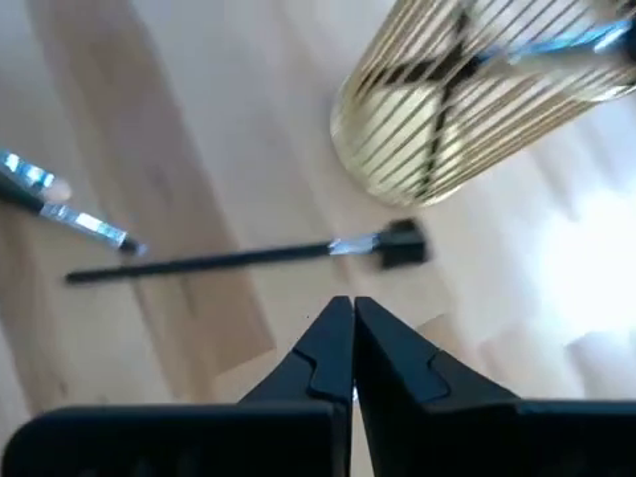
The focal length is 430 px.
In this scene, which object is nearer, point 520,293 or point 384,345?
point 384,345

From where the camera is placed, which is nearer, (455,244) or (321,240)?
(321,240)

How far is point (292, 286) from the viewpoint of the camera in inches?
7.20

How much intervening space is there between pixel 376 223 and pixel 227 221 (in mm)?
70

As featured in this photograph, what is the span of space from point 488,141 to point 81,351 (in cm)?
17.2

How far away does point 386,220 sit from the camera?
0.205 metres

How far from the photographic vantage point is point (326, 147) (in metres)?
0.206

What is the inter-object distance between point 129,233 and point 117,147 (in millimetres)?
37

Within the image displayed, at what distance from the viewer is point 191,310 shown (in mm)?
168

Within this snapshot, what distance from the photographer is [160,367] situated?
0.524ft

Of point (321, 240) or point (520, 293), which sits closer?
point (321, 240)

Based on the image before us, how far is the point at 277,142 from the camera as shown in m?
0.198

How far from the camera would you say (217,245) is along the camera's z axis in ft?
0.583

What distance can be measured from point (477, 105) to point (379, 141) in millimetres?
54

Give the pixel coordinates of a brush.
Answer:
(574,39)

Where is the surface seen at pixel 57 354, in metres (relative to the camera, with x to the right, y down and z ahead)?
(-0.092, 0.041, 0.151)

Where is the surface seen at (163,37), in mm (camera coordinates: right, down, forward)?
(-70, -91, 195)

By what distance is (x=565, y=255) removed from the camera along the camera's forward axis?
0.764 feet
